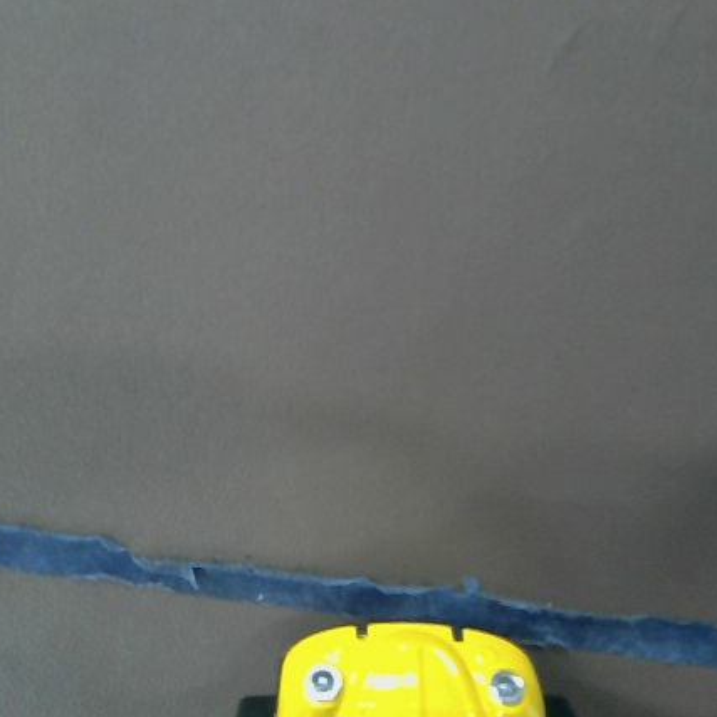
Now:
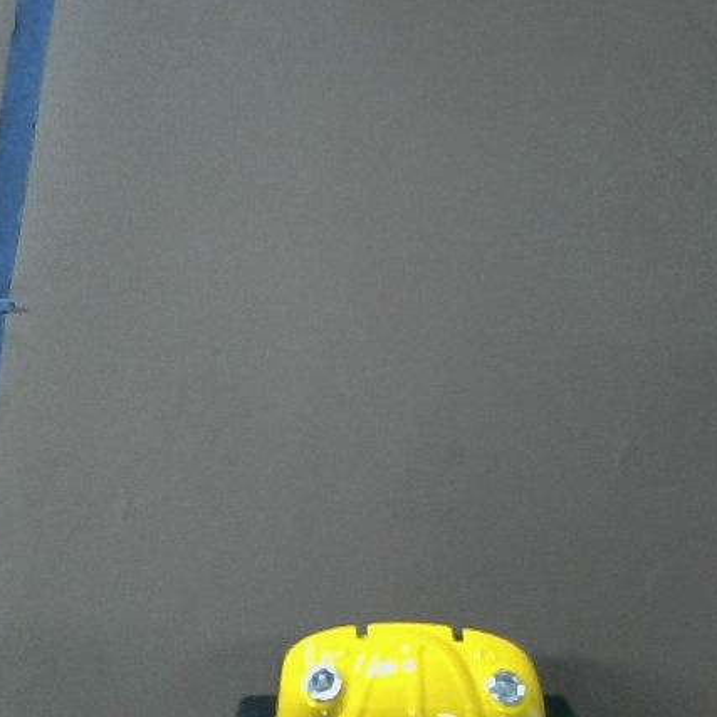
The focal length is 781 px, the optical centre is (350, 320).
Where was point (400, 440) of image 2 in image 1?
[241, 14]
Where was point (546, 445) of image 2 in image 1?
[454, 40]
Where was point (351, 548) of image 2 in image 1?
[164, 165]
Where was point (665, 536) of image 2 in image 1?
[601, 182]
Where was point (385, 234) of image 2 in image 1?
out of view
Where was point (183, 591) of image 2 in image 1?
out of view
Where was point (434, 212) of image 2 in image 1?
out of view
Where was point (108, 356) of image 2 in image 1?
out of view
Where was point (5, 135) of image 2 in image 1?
out of view
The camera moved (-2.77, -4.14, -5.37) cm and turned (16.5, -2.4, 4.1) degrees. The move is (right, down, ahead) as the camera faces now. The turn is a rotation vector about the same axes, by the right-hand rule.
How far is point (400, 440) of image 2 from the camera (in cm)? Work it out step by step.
In image 1: (241, 14)
Lens distortion: small
Without the rotation = (241, 14) rotated by (-16.5, 2.4, -4.1) degrees = (268, 261)
Parallax in y = 261 - 440 = -179 px
Pixels from centre = 261 - 320 = -59 px
Depth = (focal length * move down - pixels from centre * move ahead) / parallax = (781 * (-4.14) - (-59) * (-5.37)) / (-179) = (-3233.34 - 316.83) / (-179) = -3550.17 / (-179) = 19.8 cm
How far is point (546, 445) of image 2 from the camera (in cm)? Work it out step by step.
In image 1: (454, 40)
Lens distortion: small
Without the rotation = (454, 40) rotated by (-16.5, 2.4, -4.1) degrees = (469, 268)
Parallax in y = 268 - 445 = -177 px
Pixels from centre = 268 - 320 = -52 px
Depth = (focal length * move down - pixels from centre * move ahead) / parallax = (781 * (-4.14) - (-52) * (-5.37)) / (-177) = (-3233.34 - 279.24) / (-177) = -3512.58 / (-177) = 19.8 cm
